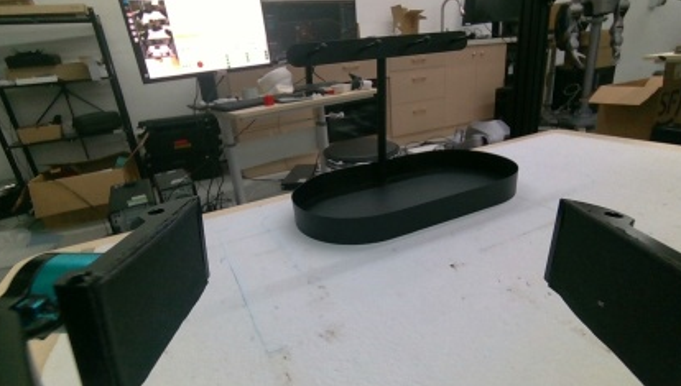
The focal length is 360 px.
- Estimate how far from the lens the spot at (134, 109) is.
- 278 centimeters
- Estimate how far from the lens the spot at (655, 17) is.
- 331 centimeters
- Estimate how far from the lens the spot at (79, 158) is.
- 268 centimeters
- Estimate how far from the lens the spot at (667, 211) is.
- 36 centimeters
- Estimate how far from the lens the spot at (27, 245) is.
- 199 centimeters
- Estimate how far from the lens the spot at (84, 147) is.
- 265 centimeters
